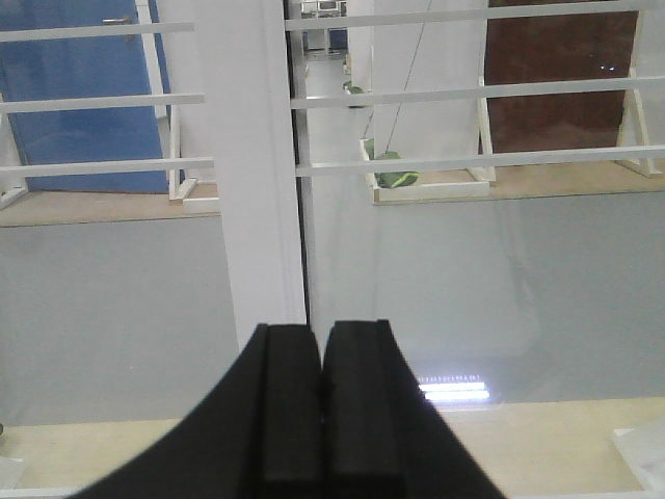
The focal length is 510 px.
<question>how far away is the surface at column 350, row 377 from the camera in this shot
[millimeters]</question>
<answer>91mm</answer>
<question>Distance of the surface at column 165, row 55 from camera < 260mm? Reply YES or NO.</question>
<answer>NO</answer>
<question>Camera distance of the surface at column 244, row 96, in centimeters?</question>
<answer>48.2cm</answer>
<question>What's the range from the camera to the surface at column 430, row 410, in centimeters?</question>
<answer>8.5cm</answer>
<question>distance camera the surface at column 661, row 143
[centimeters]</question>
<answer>50.0cm</answer>
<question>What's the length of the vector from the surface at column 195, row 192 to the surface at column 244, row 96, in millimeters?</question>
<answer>125mm</answer>
